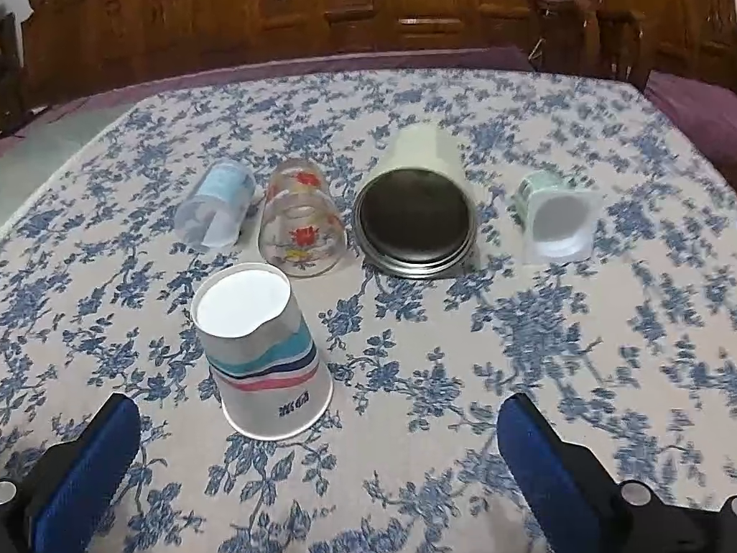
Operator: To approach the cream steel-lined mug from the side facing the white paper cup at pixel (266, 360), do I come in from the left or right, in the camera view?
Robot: Left
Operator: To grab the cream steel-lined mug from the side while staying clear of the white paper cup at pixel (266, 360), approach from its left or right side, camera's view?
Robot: Right
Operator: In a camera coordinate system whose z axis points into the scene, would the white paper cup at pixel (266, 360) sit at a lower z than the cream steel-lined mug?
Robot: Yes
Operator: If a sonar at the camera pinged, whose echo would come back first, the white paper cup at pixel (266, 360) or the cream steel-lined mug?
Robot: The white paper cup
